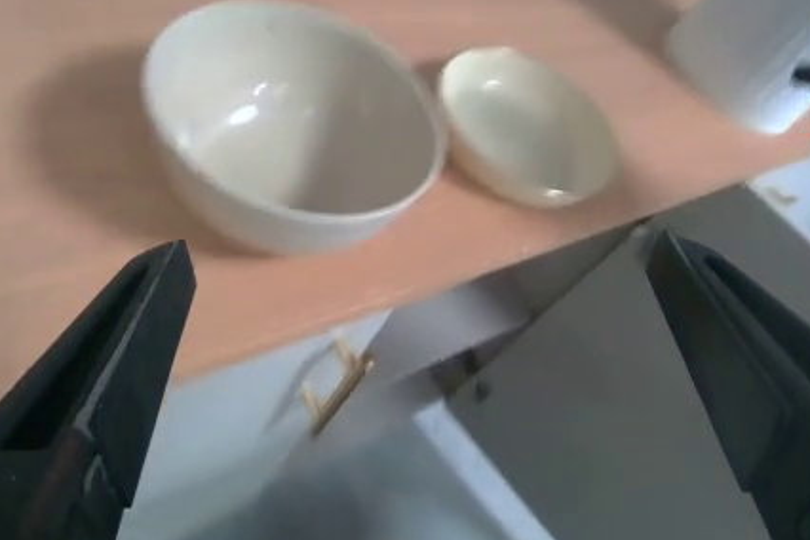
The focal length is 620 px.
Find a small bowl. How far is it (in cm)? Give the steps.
Location: (535, 143)
Endpoints: (446, 65), (594, 192)
Size in pixels = sqrt((594 - 446)**2 + (192 - 65)**2) = 195 px
Real size ~ 13.4 cm
Depth = focal length * real size / size in pixels = 620 * 13.4 / 195 = 42.6 cm
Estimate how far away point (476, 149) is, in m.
0.385
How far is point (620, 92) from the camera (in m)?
0.543
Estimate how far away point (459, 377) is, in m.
1.016
